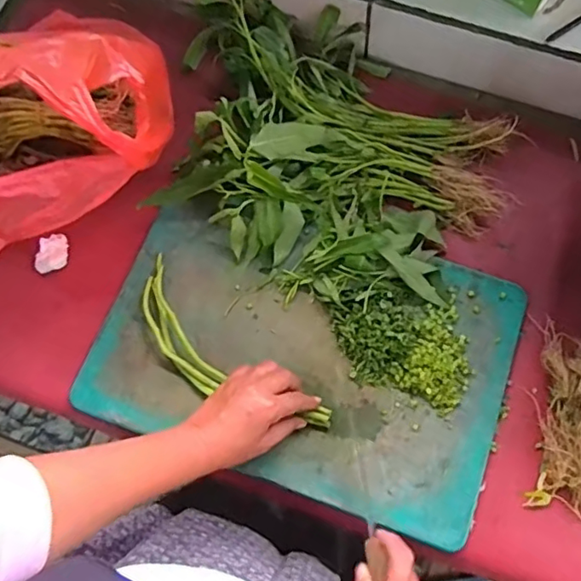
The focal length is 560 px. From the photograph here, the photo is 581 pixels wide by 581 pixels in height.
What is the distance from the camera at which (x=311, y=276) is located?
63.8 cm

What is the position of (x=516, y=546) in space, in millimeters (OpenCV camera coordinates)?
(233, 262, 566)

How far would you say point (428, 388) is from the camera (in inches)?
23.36

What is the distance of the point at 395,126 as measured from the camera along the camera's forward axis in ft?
2.28

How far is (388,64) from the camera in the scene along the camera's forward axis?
2.434 ft

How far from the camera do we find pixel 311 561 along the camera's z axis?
0.63 meters

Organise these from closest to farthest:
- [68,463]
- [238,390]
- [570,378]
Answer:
[68,463], [238,390], [570,378]

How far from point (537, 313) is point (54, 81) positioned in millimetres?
544

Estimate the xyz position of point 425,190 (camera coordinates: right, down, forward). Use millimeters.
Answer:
(163, -120, 655)

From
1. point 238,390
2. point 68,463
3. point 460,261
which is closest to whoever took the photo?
point 68,463

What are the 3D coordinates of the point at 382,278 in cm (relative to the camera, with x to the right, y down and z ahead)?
(10.5, -1.4, 62.6)

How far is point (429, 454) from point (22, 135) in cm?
56.1

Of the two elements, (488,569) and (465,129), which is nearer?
(488,569)

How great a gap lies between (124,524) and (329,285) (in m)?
0.32

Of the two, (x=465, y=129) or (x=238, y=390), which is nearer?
(x=238, y=390)

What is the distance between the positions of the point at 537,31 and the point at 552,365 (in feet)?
1.24

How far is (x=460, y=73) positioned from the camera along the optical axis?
706mm

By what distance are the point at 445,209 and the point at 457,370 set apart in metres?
0.19

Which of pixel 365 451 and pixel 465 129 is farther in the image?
pixel 465 129

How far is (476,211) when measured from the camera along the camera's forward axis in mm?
653

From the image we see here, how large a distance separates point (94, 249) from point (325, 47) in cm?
38.3

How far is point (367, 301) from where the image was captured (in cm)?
61.7

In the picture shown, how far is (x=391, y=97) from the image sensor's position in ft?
2.38
